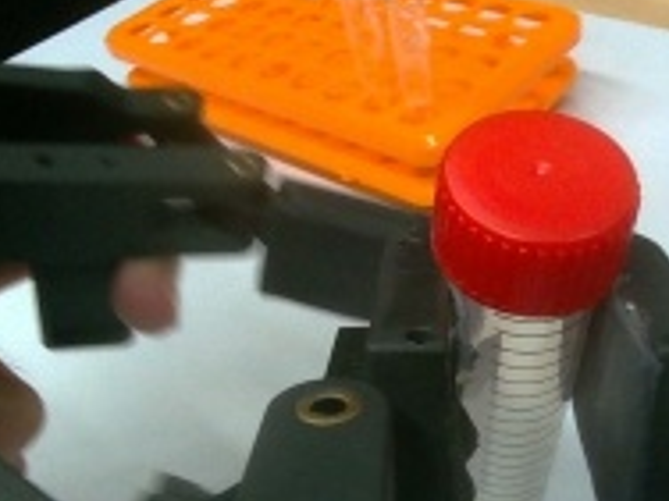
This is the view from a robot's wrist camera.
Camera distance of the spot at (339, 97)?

Approx. 34.9 centimetres.

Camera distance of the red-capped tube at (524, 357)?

Approx. 8.4 centimetres.

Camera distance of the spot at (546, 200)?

Approx. 7.4 centimetres.

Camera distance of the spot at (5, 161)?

Approx. 13.2 centimetres.

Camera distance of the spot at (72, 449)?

Approx. 29.7 centimetres.

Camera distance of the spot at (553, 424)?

Approx. 9.1 centimetres.

